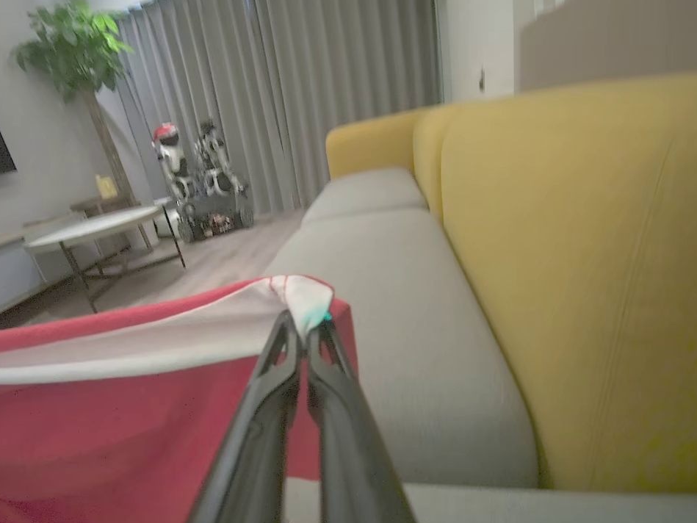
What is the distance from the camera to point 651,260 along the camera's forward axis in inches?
12.93

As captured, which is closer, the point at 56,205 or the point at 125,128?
the point at 56,205

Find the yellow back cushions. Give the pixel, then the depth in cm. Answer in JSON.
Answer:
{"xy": [601, 255], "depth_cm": 36.2}

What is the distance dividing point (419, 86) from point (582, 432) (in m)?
3.346

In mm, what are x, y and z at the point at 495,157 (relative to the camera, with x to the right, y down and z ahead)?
(253, -180, 685)

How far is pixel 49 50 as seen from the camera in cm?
251.3

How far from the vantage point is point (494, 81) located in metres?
1.739

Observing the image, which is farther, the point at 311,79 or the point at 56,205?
the point at 311,79

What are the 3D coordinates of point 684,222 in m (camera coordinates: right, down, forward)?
(0.263, -0.030, 0.312)

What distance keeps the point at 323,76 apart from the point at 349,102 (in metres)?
0.319

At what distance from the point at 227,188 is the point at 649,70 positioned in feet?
9.922

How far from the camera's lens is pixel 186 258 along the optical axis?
2.637 meters

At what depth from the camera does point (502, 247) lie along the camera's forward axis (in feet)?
2.081

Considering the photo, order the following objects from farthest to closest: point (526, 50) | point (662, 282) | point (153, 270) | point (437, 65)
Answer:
point (437, 65), point (153, 270), point (526, 50), point (662, 282)

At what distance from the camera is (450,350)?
571mm

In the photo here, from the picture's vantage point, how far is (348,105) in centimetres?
339.3

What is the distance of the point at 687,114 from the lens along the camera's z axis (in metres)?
0.329

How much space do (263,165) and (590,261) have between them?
3.534 m
